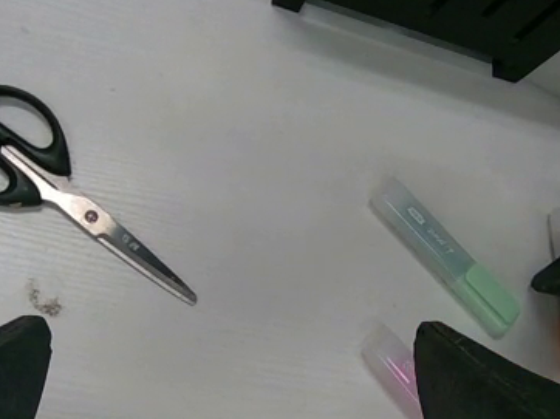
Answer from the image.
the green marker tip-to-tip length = 11.4 cm
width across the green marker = 2.4 cm
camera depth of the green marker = 36.4 cm
